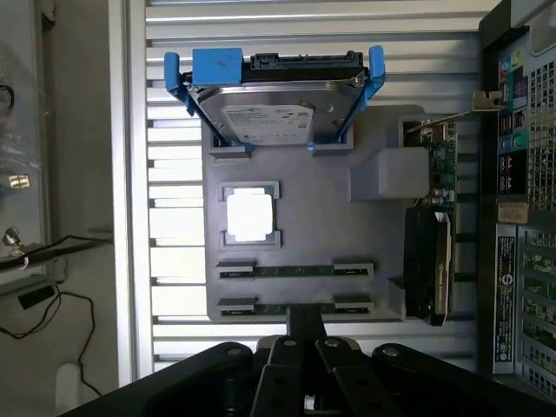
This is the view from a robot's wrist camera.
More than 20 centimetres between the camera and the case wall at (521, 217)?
Yes
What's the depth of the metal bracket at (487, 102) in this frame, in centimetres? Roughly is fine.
21 centimetres
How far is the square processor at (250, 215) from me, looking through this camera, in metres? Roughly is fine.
0.32 metres
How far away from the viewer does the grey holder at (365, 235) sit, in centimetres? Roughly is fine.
33 centimetres
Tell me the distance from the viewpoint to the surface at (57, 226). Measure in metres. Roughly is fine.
1.20 metres
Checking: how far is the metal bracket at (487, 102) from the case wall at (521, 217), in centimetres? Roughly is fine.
13 centimetres
